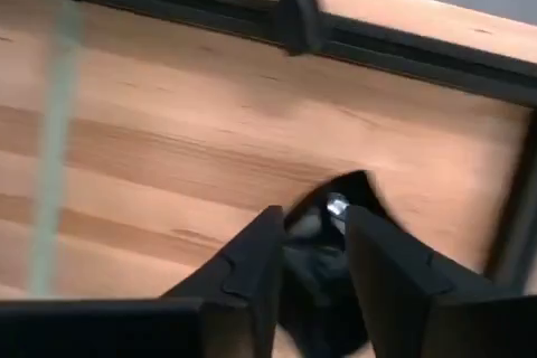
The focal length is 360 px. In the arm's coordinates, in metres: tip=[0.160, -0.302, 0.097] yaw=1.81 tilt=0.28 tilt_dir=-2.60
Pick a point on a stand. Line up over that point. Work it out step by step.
Stand: at (336, 207)
Spot straight below the gripper: (318, 171)
Error right in the picture ≈ 0.010 m
Error up in the picture ≈ -0.021 m
Picture right, in the arm's axes = (cos(yaw), sin(yaw)) = (cos(1.81), sin(1.81)) = (-0.237, 0.972)
Picture up, in the arm's axes = (-sin(yaw), cos(yaw)) = (-0.972, -0.237)
Move = error right * picture right + error up * picture up = 0.010 * (-0.237, 0.972) + (-0.021) * (-0.972, -0.237) = (0.018, 0.015) m
Target = tip + move = (0.160, -0.302) + (0.018, 0.015) = (0.178, -0.287) m
Distance to move = sqrt(0.018^2 + 0.015^2) = 0.023 m
Lined up already (within 0.02 m)? 0.023 >= 0.02, so no
